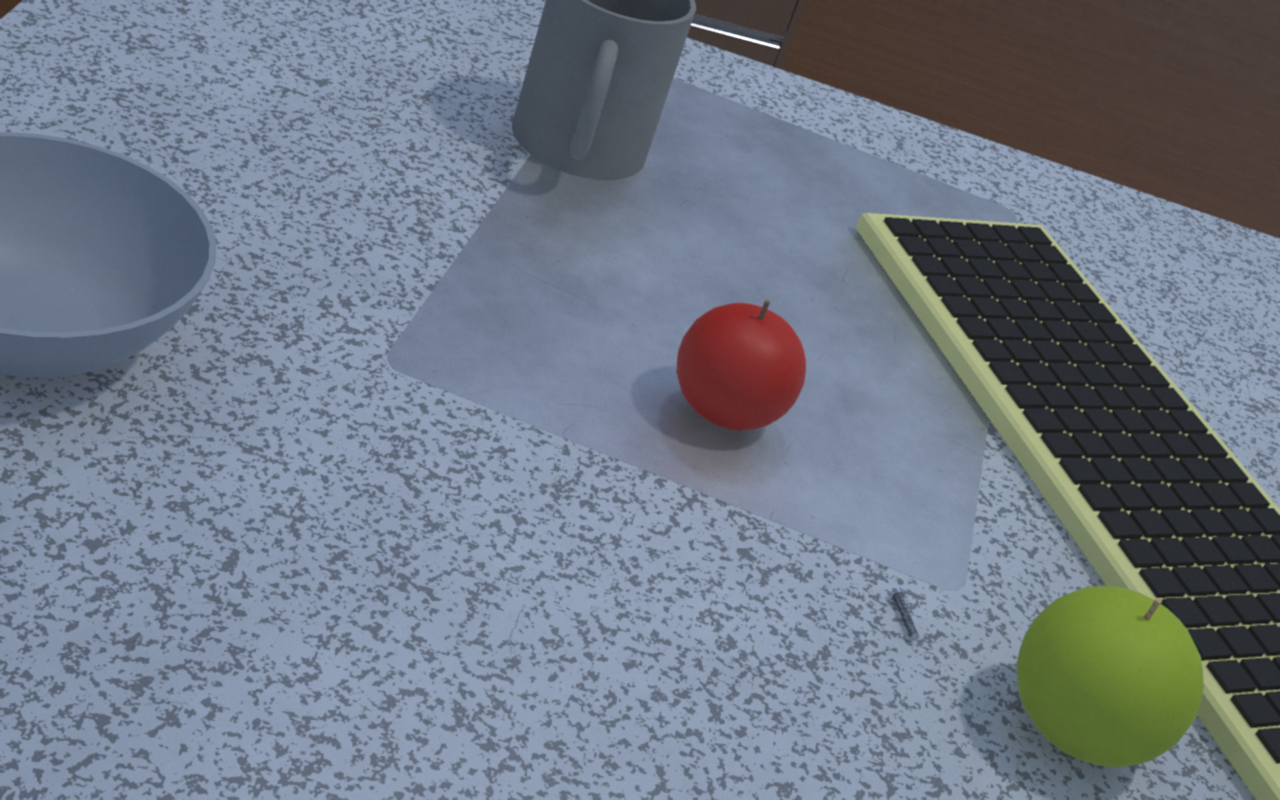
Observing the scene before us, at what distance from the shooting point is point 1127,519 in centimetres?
80.5

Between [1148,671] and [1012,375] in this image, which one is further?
[1012,375]

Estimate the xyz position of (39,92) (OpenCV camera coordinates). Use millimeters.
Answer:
(-305, -156, 856)

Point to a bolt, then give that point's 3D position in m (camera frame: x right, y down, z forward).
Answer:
(904,612), at (0.114, 0.092, 0.725)

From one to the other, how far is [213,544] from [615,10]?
45.1 cm

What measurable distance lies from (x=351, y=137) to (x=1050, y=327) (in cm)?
39.6

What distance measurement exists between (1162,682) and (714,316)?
257 millimetres

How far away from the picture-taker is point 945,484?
2.674 ft

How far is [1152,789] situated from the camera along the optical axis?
2.262 feet

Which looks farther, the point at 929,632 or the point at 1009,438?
the point at 1009,438

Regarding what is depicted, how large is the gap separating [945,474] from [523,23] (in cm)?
43.9

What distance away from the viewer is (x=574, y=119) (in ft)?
3.036

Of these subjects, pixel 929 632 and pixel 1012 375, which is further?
pixel 1012 375

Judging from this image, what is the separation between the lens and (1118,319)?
3.170 feet

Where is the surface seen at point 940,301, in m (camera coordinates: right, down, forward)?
(0.165, -0.054, 0.924)

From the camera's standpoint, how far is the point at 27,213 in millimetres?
742

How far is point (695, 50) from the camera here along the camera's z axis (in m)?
1.121

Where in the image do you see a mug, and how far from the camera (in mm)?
[599, 83], 876 mm

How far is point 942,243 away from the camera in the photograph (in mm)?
971
